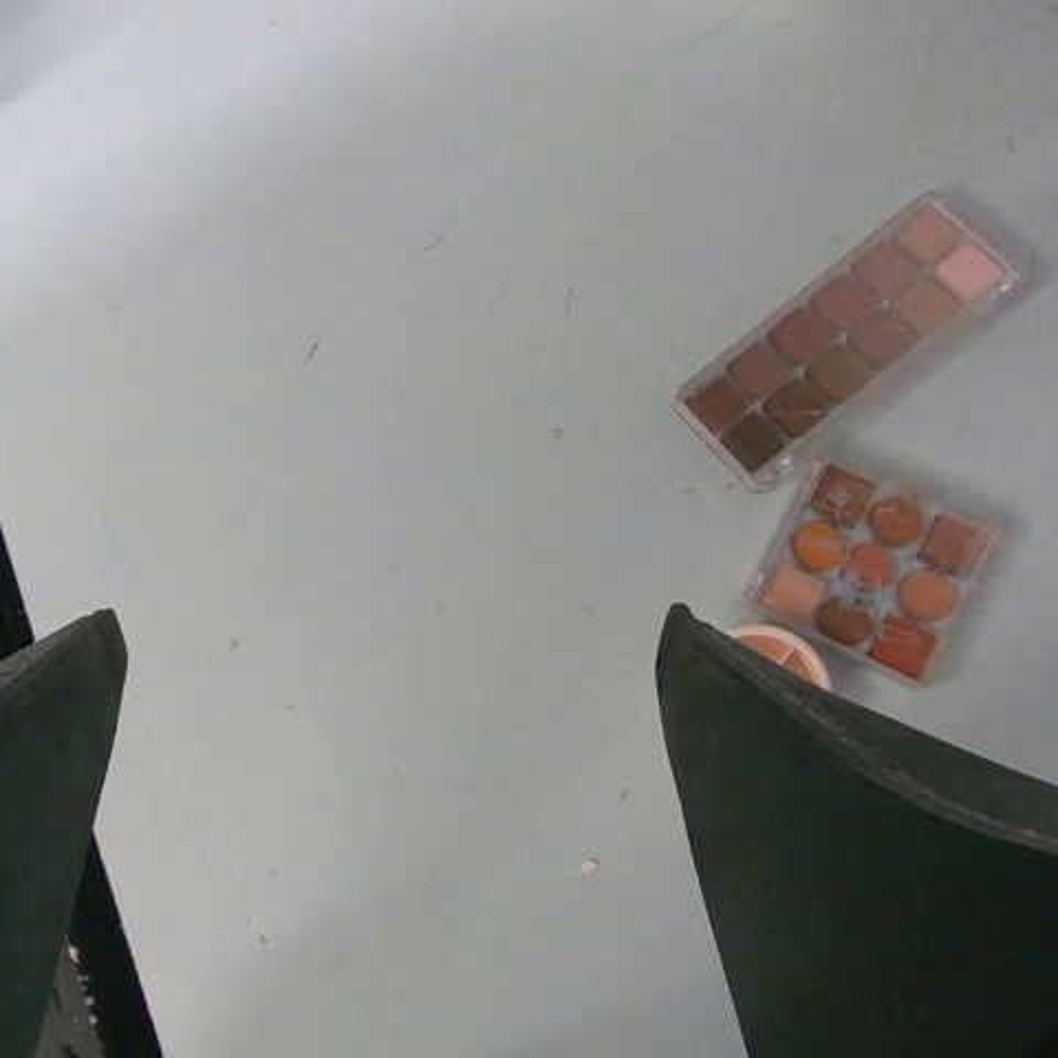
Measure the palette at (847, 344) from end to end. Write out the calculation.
Actual size ≈ 13.5 cm
Endpoints: (715, 450), (986, 234)
Apparent size = √((986 - 715)² + (450 - 234)²) = 347 px
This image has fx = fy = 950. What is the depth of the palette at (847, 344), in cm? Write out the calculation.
Distance from the camera = focal length · actual size / apparent size = 950 · 13.5 / 347 = 37.0 cm
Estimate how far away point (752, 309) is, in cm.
38.5
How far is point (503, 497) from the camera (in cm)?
39.2
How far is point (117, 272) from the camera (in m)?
0.458
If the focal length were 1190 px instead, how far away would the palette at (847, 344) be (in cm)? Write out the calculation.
Distance from the camera = focal length · actual size / apparent size = 1190 · 13.5 / 347 = 46.3 cm
